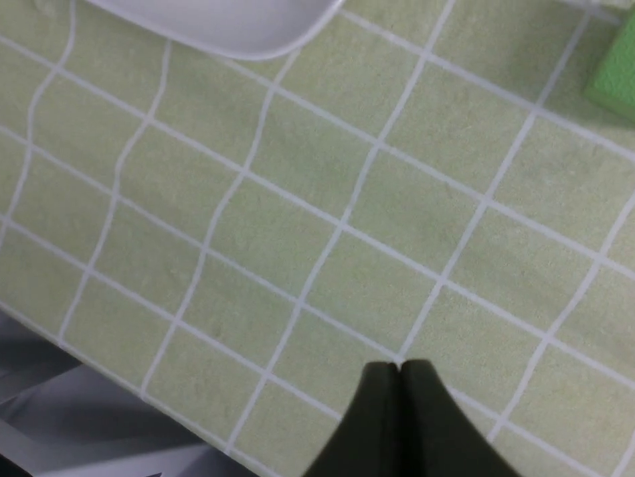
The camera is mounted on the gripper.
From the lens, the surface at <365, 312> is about 260 mm away.
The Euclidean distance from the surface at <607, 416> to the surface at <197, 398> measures 181 mm.
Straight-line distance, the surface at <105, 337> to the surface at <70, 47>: 134 mm.
